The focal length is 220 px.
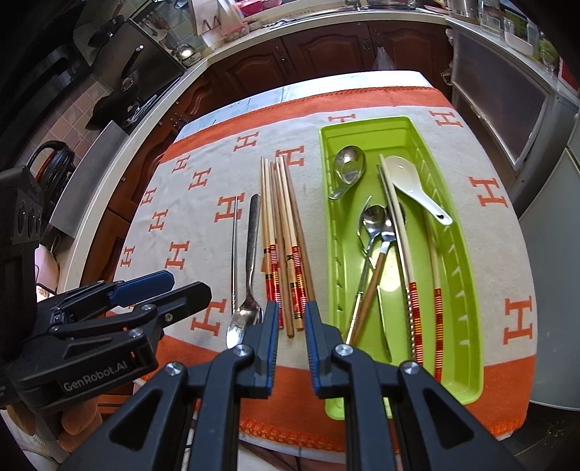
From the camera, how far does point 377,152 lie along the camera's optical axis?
0.826 feet

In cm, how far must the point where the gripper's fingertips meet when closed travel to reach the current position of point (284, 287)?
9.0

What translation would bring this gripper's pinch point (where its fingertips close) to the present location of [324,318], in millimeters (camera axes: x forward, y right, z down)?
(69, 31, 27)

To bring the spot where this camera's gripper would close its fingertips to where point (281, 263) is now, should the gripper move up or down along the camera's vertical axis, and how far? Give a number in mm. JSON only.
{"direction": "up", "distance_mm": 22}

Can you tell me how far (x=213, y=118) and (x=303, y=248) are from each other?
18.79 inches

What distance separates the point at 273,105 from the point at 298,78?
617mm

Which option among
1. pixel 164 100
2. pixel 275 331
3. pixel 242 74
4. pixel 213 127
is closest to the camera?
pixel 275 331

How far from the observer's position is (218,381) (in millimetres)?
60

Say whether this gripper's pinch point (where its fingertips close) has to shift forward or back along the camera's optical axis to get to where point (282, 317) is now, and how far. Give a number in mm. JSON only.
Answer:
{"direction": "forward", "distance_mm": 81}

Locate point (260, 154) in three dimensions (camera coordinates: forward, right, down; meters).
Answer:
(0.329, -0.047, -0.153)

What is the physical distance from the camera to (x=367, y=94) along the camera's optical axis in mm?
316

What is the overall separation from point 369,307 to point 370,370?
112 millimetres

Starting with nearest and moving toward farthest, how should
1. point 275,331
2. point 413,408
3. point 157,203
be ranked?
point 413,408 → point 275,331 → point 157,203

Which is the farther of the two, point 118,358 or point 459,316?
point 459,316

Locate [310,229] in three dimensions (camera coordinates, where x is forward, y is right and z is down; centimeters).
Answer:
(24.3, 2.2, -2.3)

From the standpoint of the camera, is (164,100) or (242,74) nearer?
(164,100)

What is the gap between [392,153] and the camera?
0.244 meters

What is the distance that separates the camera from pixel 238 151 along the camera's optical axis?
35.6 cm

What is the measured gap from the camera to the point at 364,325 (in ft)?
0.593

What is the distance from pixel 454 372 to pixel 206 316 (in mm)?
269

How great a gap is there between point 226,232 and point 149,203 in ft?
0.873

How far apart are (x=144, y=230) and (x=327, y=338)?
1.377 feet

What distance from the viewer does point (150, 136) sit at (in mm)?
514

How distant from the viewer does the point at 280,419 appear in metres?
0.168

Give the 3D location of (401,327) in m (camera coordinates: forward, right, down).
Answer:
(0.168, 0.097, 0.068)

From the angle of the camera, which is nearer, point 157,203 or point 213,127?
point 157,203

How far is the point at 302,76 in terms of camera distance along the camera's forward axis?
0.770m
